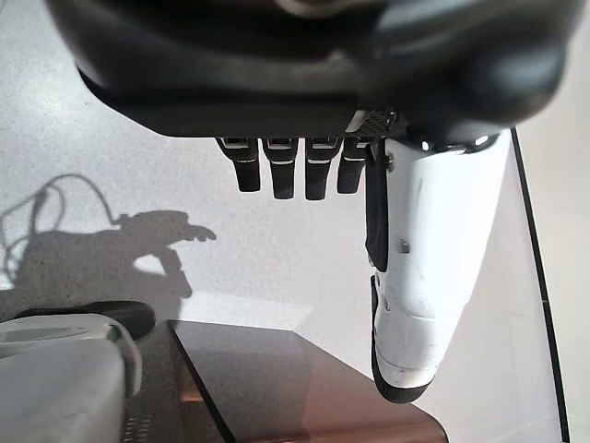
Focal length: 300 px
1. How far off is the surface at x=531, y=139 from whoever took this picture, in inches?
66.3 inches
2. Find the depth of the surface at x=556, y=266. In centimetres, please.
148.7 centimetres
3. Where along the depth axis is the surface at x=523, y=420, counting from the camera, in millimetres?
1202 millimetres
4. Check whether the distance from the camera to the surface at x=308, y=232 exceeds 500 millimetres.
yes
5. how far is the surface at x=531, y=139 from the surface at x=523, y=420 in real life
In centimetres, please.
140.3 centimetres
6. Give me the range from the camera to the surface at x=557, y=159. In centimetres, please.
155.7 centimetres
